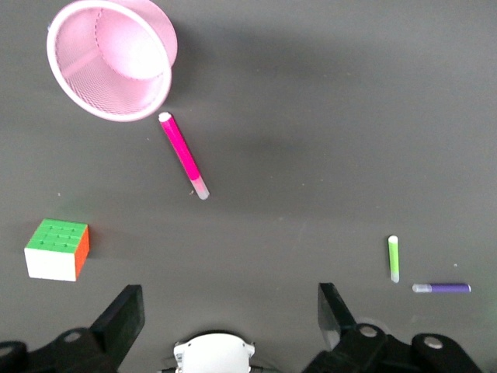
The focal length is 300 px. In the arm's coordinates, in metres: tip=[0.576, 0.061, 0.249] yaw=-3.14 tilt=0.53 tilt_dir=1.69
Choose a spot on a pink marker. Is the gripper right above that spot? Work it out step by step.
Pink marker: pixel (166, 120)
Where the gripper would land: (226, 121)
Error right in the image ≈ -0.069 m
Error up in the image ≈ 0.012 m
Image right, in the arm's axes = (cos(yaw), sin(yaw)) = (cos(-3.14), sin(-3.14)) = (-1.000, -0.002)
Image up, in the arm's axes = (-sin(yaw), cos(yaw)) = (0.002, -1.000)
Move = error right × image right + error up × image up = -0.069 × (-1.000, -0.002) + 0.012 × (0.002, -1.000) = (0.069, -0.012) m
Goal = tip + move = (0.576, 0.061) + (0.069, -0.012) = (0.645, 0.049) m
Distance to move = √(0.069² + (-0.012)²) = 0.070 m
Lined up (within 0.02 m)? 0.070 ≥ 0.02, so no
